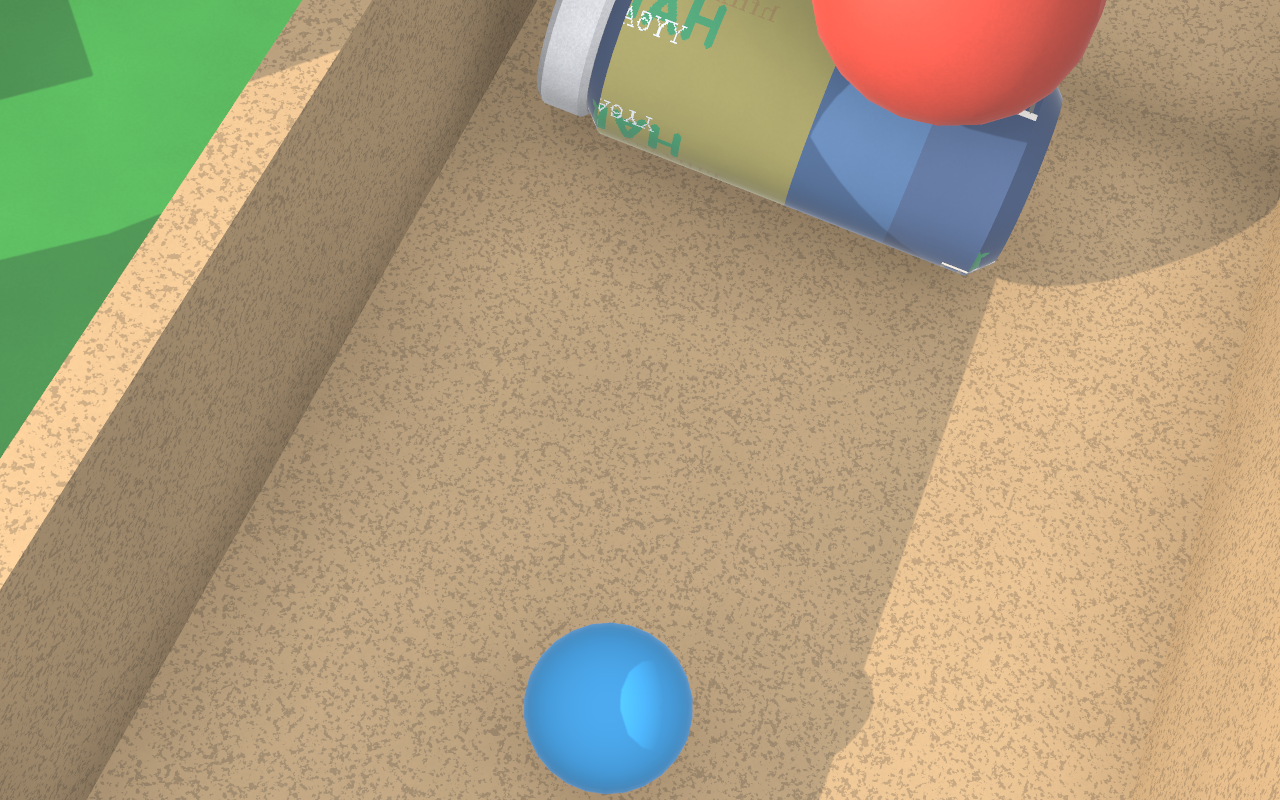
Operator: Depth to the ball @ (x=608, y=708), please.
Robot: Approximately 396 millimeters.
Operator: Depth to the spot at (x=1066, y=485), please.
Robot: Approximately 483 millimeters.
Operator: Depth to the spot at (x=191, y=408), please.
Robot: Approximately 374 millimeters.
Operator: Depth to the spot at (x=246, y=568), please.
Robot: Approximately 442 millimeters.
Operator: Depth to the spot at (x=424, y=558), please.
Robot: Approximately 449 millimeters.
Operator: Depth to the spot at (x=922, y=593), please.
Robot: Approximately 462 millimeters.
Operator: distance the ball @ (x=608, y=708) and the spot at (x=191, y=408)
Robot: Approximately 113 millimeters.
